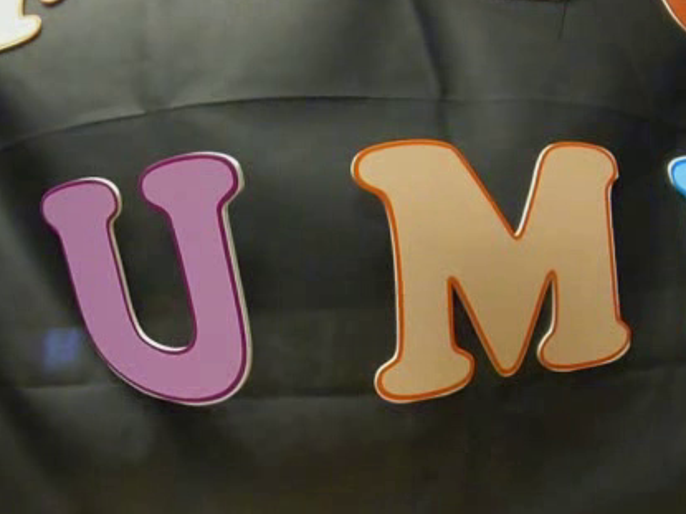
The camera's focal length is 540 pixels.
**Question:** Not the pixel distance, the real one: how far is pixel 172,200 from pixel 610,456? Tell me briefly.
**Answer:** Straight-line distance, pixel 172,200 to pixel 610,456: 666 millimeters.

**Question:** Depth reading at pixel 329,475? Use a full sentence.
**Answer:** The camera sees pixel 329,475 at a depth of 571 millimeters.

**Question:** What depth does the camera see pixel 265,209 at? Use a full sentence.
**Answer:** The range from the camera to pixel 265,209 is 588 millimeters.

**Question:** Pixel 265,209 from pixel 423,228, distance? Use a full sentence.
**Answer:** From pixel 265,209 to pixel 423,228 it is 176 millimeters.

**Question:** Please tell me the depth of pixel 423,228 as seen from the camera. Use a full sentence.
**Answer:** The z-distance from the camera to pixel 423,228 is 580 millimeters.

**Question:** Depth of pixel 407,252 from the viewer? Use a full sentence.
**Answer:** From the lens, pixel 407,252 is about 576 millimeters away.

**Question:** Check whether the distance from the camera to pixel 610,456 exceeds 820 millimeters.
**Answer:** no

